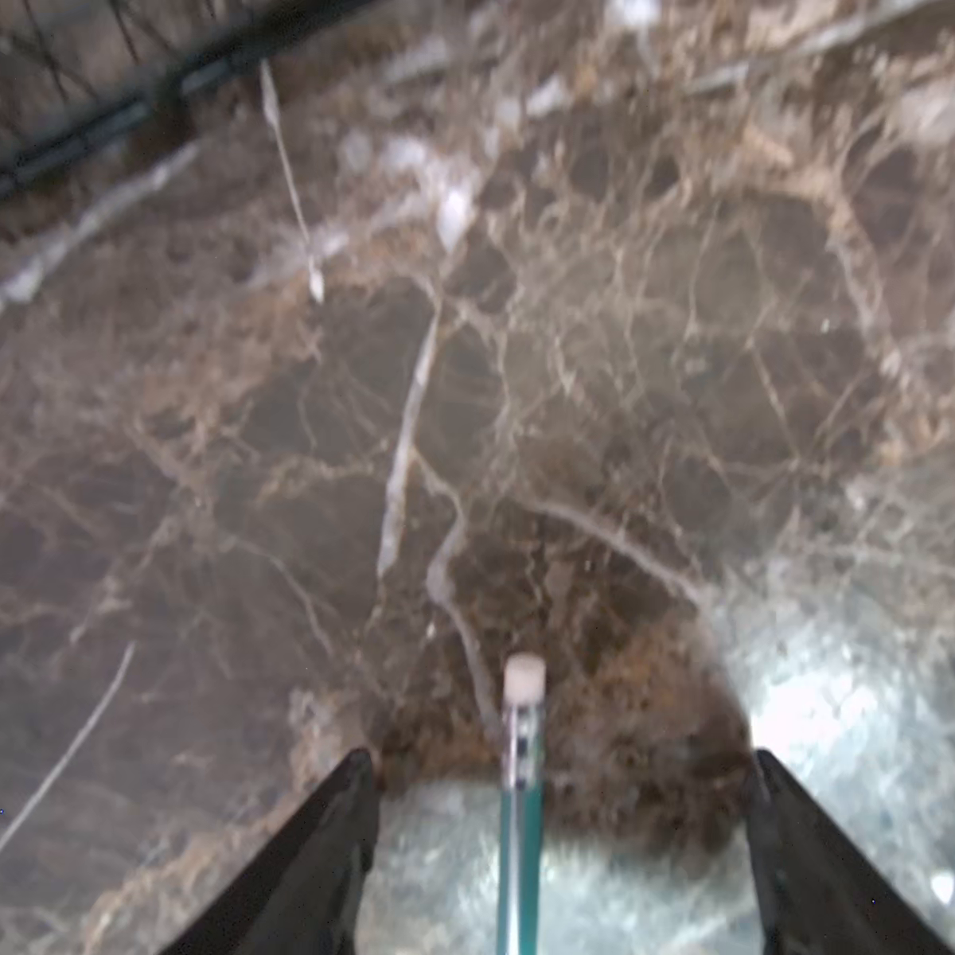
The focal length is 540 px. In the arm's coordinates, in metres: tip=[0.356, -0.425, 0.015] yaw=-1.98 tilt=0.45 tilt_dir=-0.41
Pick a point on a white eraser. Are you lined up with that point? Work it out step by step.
White eraser: pixel (528, 668)
Where the gripper would land: (556, 770)
Error right in the picture ≈ -0.005 m
Error up in the picture ≈ 0.020 m
Picture right, in the arm's axes = (cos(yaw), sin(yaw)) = (cos(-1.98), sin(-1.98)) = (-0.398, -0.917)
Picture up, in the arm's axes = (-sin(yaw), cos(yaw)) = (0.917, -0.398)
Move = error right · picture right + error up · picture up = -0.005 · (-0.398, -0.917) + 0.020 · (0.917, -0.398) = (0.020, -0.003) m
New position = tip + move = (0.356, -0.425) + (0.020, -0.003) = (0.376, -0.428) m
Distance to move = √(0.020² + (-0.003)²) = 0.02022 m
Lined up (within 0.02 m)? 0.02022 ≥ 0.02, so no
